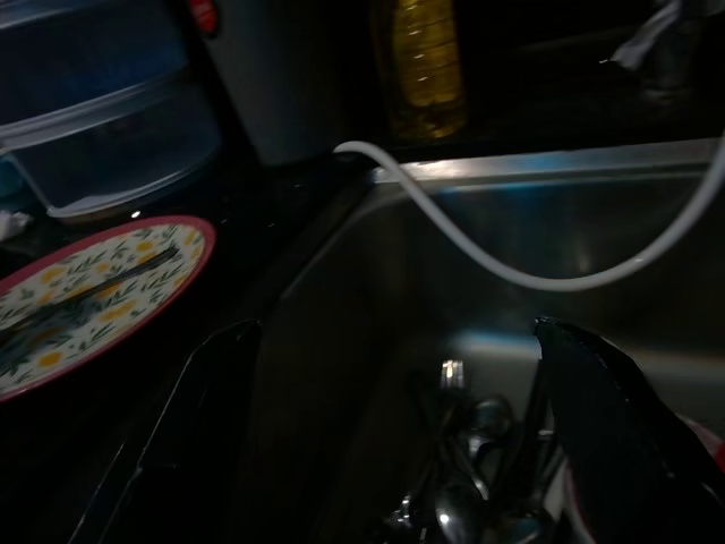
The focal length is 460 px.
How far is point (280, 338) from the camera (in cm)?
32.1
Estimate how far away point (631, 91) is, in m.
0.379
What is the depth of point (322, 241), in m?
0.383
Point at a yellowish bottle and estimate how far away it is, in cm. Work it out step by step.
Location: (414, 31)
Endpoints: (380, 72), (459, 62)
Apparent span = sqrt((459 - 380)^2 + (72 - 62)^2) = 80 px
True span: about 7.5 cm
Depth = focal length * true span / apparent span = 460 * 7.5 / 80 = 43.1 cm
